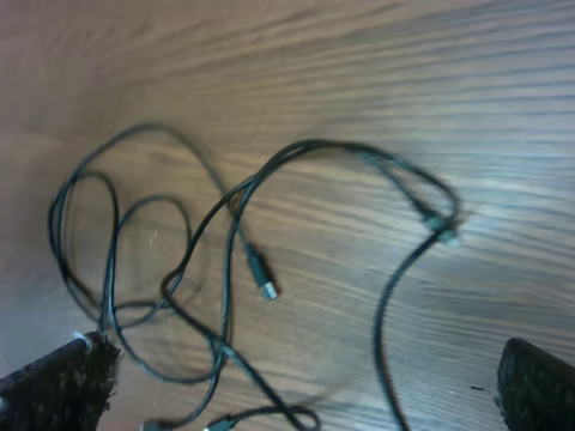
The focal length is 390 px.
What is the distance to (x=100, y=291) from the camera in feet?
1.377

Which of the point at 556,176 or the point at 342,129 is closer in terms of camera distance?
the point at 556,176

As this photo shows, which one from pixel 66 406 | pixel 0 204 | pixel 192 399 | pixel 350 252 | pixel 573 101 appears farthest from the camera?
pixel 0 204

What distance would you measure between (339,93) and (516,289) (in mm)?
182

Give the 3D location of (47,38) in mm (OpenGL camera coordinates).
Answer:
(-285, 211, -477)

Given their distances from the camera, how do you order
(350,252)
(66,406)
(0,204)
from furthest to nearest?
(0,204) > (350,252) > (66,406)

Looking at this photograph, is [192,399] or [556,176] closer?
[556,176]

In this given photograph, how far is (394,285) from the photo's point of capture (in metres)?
0.269

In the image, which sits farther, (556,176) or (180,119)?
(180,119)

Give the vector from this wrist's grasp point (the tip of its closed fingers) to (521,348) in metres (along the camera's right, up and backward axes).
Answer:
(0.046, 0.005, 0.012)

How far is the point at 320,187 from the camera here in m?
0.298

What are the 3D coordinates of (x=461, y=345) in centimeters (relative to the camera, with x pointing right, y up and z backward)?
(11.4, -8.5, -24.6)

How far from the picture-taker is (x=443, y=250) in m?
0.253

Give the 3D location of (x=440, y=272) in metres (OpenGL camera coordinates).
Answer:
(0.102, -0.038, -0.254)

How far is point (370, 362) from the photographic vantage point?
0.906ft

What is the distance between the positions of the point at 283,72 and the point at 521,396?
0.288 m

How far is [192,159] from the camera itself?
1.187 feet

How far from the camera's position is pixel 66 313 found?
0.446 metres

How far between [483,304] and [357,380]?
105 mm

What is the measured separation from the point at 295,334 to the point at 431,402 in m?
0.109

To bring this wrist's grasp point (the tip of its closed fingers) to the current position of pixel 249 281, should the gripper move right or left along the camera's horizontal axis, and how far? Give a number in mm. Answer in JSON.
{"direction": "left", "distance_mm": 37}

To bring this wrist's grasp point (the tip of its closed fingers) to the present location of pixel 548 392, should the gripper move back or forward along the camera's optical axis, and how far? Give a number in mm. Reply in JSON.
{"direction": "back", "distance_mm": 22}

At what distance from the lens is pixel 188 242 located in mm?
362

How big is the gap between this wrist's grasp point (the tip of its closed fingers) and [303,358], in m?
0.221

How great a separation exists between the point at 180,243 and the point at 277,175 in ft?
0.389

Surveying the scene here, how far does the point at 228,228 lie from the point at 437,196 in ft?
0.575

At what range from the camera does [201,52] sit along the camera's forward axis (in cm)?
36.0
